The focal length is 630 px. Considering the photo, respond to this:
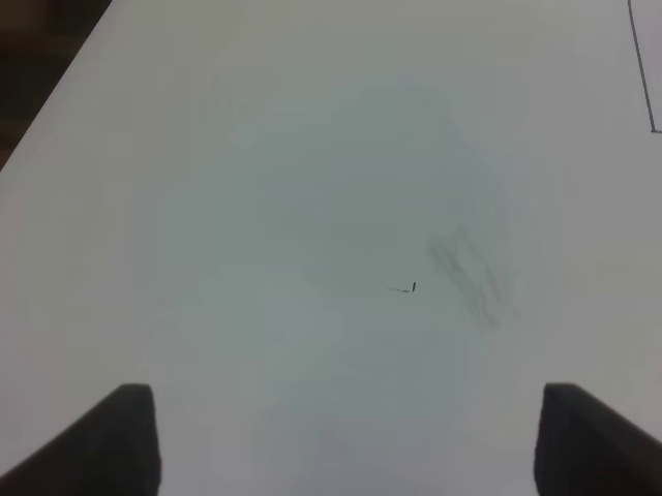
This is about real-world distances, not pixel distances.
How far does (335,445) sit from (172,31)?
1.250 feet

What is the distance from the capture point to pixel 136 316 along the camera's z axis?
394 mm

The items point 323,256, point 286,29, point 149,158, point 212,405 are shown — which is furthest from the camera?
point 286,29

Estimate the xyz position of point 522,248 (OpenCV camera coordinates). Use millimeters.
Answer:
(132, 2, 430)

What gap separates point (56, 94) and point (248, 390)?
0.295 meters

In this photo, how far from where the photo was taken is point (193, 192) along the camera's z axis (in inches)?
17.68

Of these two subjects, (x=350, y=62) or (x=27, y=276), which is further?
(x=350, y=62)

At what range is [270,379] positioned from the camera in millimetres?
373

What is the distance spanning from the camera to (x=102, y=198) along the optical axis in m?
0.444

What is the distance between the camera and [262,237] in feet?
1.409

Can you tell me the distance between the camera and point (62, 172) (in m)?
0.456

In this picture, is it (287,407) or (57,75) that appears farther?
(57,75)

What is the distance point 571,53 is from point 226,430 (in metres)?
0.423

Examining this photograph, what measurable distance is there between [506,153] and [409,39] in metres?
0.146

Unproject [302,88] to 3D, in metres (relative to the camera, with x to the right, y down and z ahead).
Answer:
(-0.022, -0.127, 0.512)

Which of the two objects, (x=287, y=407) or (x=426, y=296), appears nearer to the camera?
(x=287, y=407)

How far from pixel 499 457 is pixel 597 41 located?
0.385 metres

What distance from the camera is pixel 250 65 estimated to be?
20.69 inches

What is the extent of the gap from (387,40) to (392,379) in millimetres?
310

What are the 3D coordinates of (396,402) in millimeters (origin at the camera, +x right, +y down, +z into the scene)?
(39, 92, 367)

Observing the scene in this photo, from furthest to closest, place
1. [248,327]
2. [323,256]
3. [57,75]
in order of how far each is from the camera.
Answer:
1. [57,75]
2. [323,256]
3. [248,327]

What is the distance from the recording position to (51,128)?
480mm

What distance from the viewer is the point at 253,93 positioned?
19.98 inches
